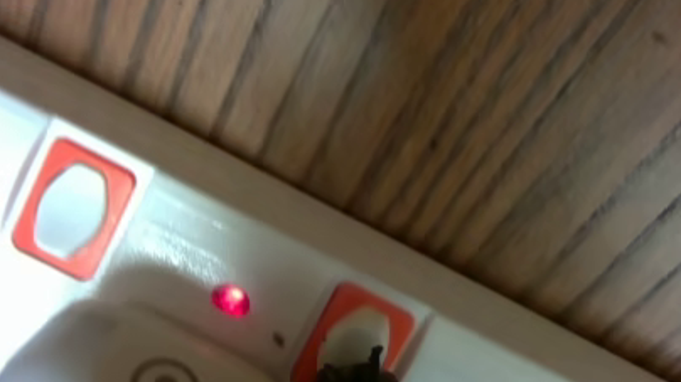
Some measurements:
I'm checking: the point at (x=445, y=189) further than 6.9 cm from the camera?

Yes.

Please tell me the depth of the point at (x=300, y=271) as seen from the camera. Give it in centimeters. A rough figure will do.

9

From this vantage point, how far off is the point at (x=275, y=244) in centimeters? A rough figure will do.

9

